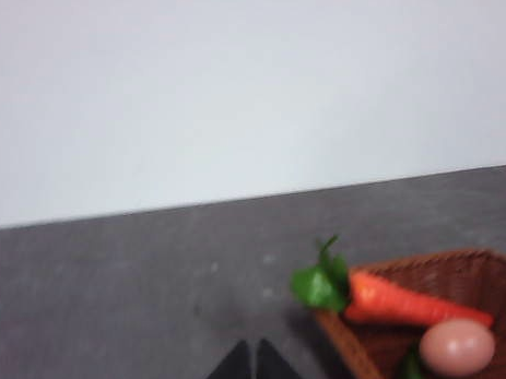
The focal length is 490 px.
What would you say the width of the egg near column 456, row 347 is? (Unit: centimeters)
5.5 centimeters
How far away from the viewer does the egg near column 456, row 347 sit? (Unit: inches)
14.8 inches
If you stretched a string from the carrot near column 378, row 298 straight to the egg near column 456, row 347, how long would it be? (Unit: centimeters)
6.8 centimeters
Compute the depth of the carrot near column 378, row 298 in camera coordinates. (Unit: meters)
0.410 meters
